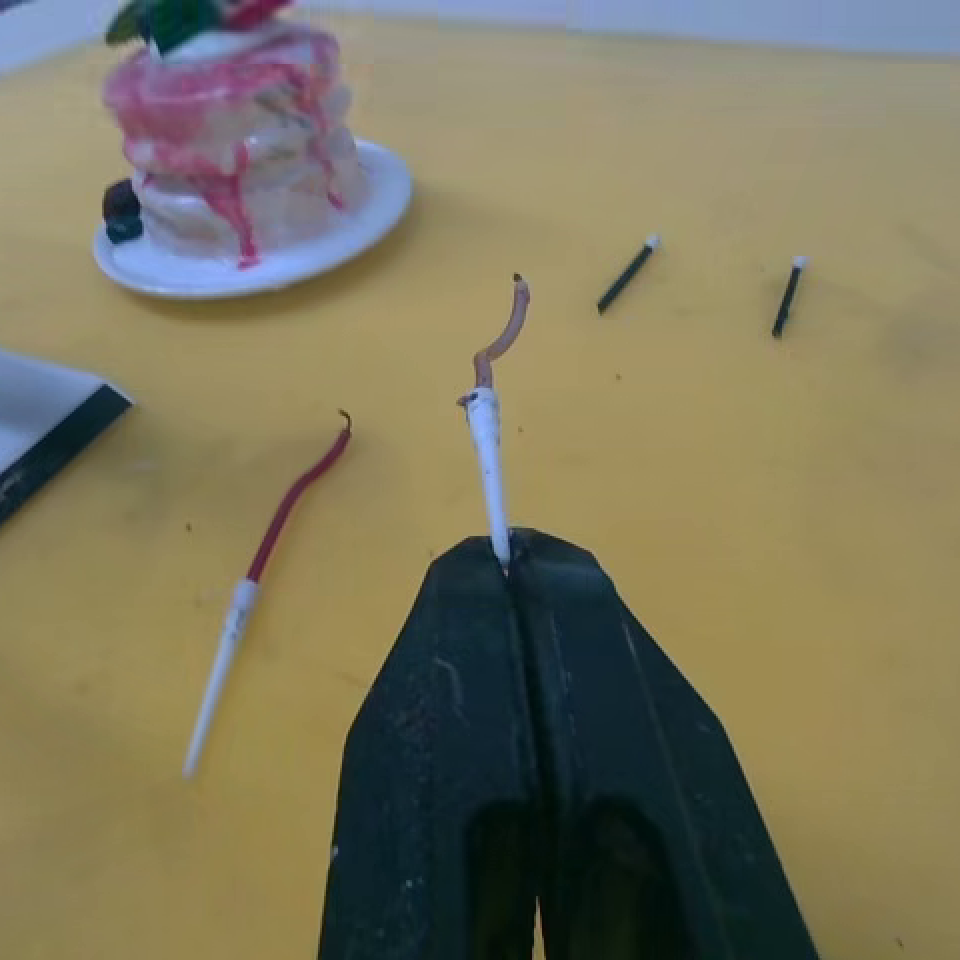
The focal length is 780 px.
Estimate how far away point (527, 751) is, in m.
0.06
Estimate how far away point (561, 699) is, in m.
0.07
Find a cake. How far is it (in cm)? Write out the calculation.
Pixel: (231, 105)
Edges: (124, 145), (349, 107)
Span in the image = √((349 − 124)² + (145 − 107)²) = 228 px
True span ≈ 7.6 cm
Distance = focal length × true span / span in the image = 780 × 7.6 / 228 = 26.0 cm
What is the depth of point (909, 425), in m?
0.19
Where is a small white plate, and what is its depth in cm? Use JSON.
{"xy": [151, 271], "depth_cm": 27.1}
